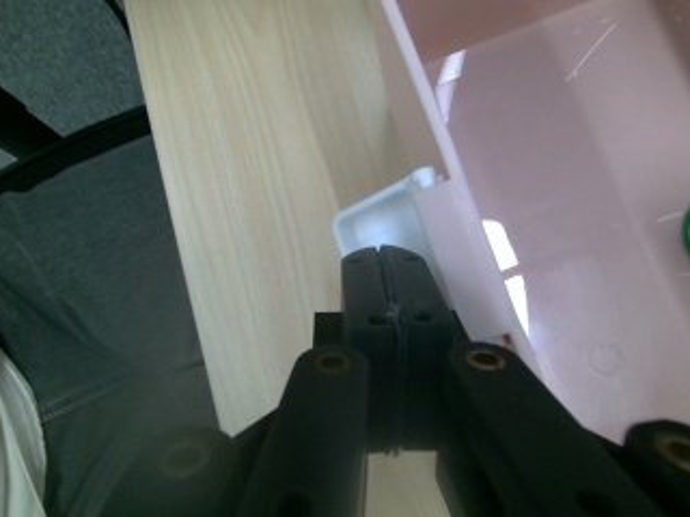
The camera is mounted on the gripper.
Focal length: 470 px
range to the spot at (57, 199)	335 mm
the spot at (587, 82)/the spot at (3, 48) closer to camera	The spot at (587, 82)
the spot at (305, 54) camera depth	241 mm
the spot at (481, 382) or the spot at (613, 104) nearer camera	The spot at (481, 382)
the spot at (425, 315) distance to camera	83 mm
